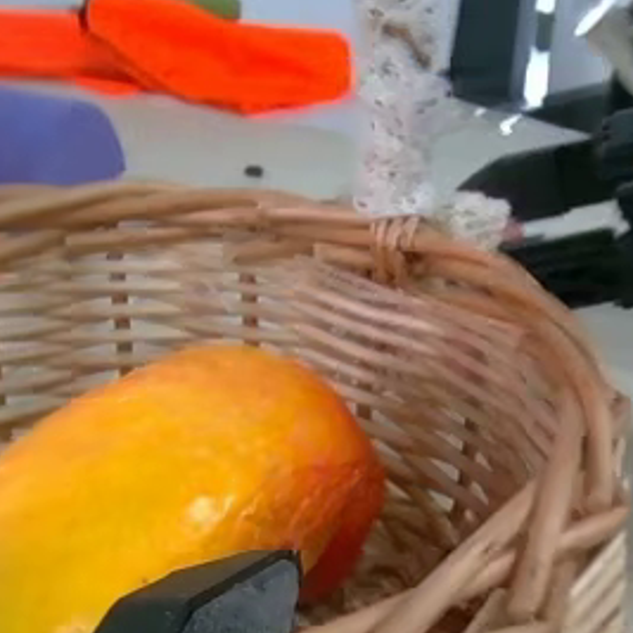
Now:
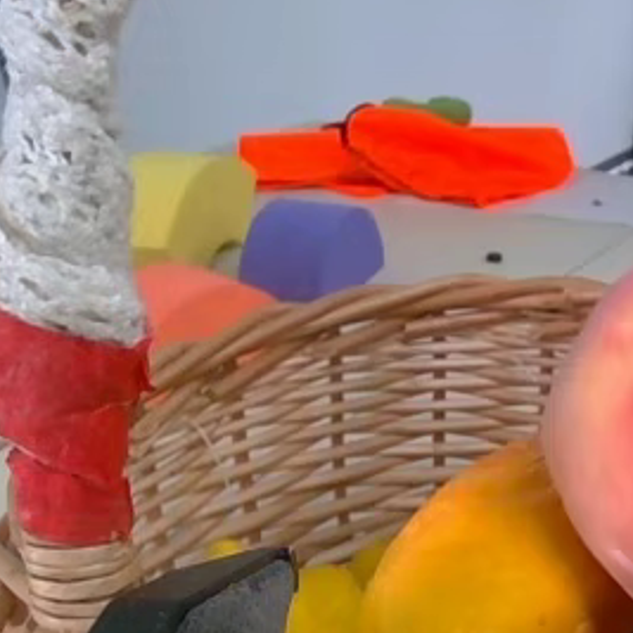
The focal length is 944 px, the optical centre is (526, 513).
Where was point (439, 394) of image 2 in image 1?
[122, 323]
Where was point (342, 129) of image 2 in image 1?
[81, 11]
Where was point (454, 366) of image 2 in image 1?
[137, 289]
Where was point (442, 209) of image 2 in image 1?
[202, 114]
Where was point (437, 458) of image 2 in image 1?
hidden
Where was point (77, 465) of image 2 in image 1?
out of view
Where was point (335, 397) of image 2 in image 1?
out of view
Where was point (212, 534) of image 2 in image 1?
out of view
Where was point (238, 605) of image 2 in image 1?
on the gripper
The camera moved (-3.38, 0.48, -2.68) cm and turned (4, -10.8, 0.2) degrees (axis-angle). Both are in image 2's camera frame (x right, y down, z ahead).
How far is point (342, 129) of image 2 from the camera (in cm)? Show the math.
Same point in image 1: (81, 11)
Lens distortion: too large to triangulate
Depth: about 71.9 cm
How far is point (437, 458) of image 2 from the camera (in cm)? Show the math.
Same point in image 1: hidden, so can't triangulate
Depth: about 31.3 cm
